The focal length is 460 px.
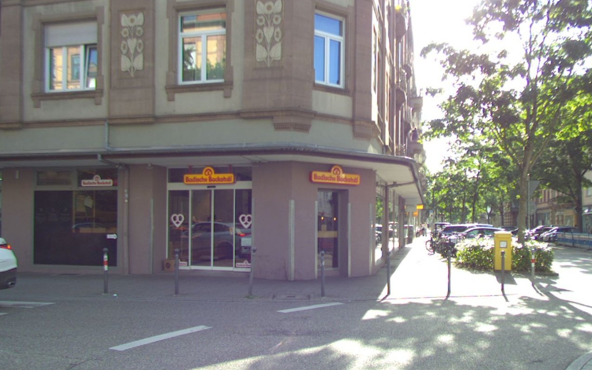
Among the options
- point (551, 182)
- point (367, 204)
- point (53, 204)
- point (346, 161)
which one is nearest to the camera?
point (346, 161)

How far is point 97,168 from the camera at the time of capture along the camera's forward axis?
13302 millimetres

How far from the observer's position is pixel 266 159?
1151 centimetres

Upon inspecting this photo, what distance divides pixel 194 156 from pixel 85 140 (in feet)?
13.9

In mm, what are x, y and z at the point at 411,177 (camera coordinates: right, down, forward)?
(3794, -251, 14936)

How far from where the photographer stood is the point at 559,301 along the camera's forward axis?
29.2 ft

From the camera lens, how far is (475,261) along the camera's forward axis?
1582 cm

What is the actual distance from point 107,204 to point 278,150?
1006 inches

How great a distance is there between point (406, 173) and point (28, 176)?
36.3ft

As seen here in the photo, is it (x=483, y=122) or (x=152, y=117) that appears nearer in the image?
(x=152, y=117)

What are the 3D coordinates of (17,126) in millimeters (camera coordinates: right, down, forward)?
(-8021, -1618, 14107)

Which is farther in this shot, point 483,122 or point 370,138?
point 483,122

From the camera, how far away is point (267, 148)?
1066 centimetres

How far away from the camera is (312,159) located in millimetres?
11287

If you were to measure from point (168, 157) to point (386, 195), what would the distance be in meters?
8.25

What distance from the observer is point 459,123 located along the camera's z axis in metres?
16.9

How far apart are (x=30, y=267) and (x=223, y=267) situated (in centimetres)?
638

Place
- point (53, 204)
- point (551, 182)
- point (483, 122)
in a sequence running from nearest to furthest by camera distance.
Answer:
1. point (53, 204)
2. point (483, 122)
3. point (551, 182)

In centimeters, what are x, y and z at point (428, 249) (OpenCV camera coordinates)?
(680, 322, 2307)

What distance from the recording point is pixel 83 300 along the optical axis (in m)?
9.37

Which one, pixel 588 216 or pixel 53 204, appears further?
pixel 588 216

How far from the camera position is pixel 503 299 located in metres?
9.22

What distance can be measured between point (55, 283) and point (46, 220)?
2.73m
